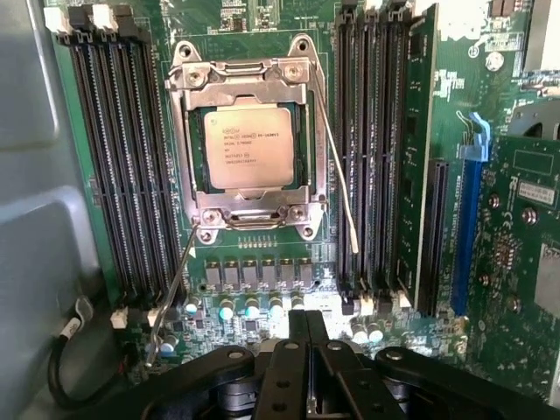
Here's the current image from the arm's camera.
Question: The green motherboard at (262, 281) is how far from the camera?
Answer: Around 200 mm.

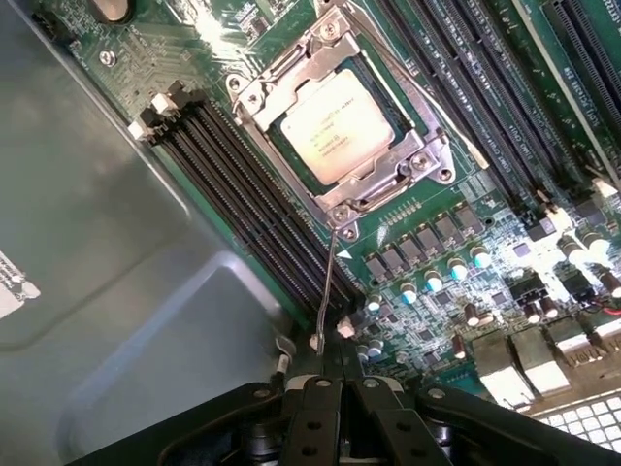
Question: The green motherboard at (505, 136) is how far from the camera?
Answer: Around 167 mm.

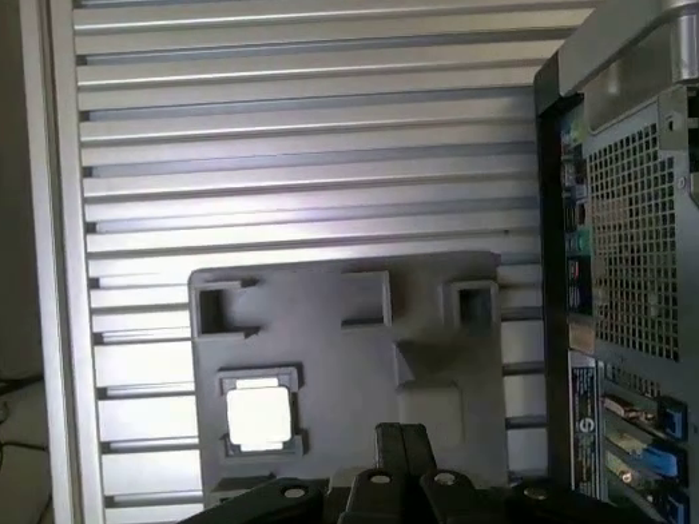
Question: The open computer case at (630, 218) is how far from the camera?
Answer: Around 262 mm.

